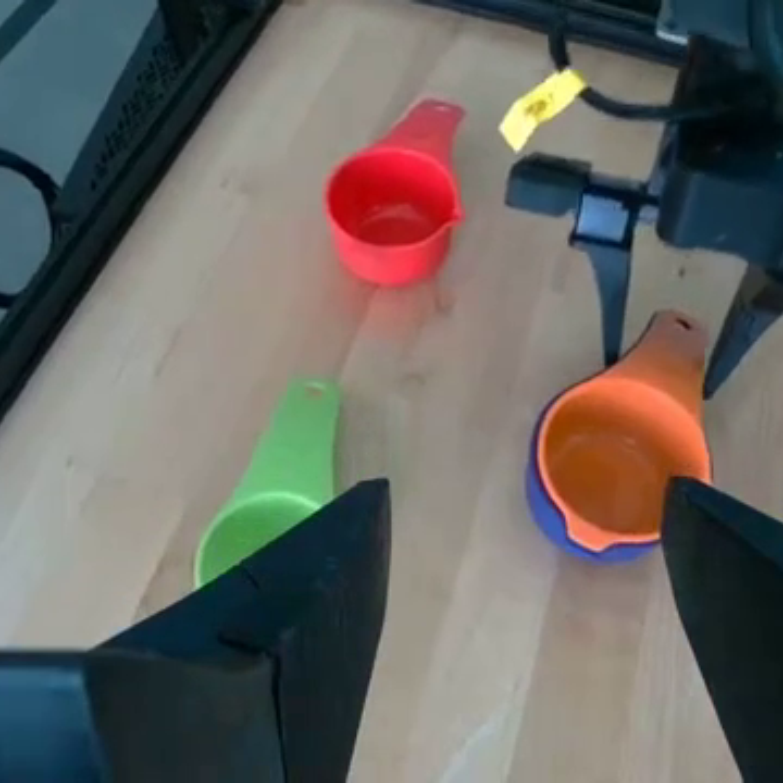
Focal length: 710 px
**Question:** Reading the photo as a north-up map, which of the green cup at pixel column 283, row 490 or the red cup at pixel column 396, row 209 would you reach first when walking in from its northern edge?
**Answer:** the red cup

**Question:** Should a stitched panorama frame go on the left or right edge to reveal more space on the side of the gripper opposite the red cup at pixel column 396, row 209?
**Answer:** right

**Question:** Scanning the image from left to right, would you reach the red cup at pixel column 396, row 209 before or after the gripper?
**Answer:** before

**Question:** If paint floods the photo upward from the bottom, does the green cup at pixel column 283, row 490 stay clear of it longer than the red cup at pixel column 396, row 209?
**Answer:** no

